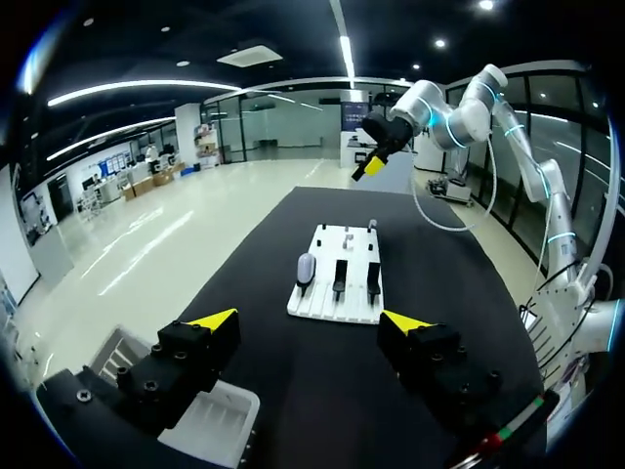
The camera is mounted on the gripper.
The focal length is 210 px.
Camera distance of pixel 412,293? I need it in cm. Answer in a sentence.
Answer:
From the viewpoint of this photo, pixel 412,293 is 33.7 centimeters away.
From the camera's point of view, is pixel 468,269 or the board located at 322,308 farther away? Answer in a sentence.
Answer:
When the board located at 322,308 and pixel 468,269 are compared by camera distance, the farther is pixel 468,269.
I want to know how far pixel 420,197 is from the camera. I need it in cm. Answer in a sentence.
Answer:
From the viewpoint of this photo, pixel 420,197 is 78.6 centimeters away.
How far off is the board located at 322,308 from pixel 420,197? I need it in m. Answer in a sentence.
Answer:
In the real scene, pixel 420,197 and the board located at 322,308 are separated by 0.701 meters, point to point.
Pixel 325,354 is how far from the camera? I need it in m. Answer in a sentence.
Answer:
Measured from the camera, pixel 325,354 is 0.248 meters away.
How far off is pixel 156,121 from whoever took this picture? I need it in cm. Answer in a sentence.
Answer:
The distance from the camera to pixel 156,121 is 411.9 centimeters.
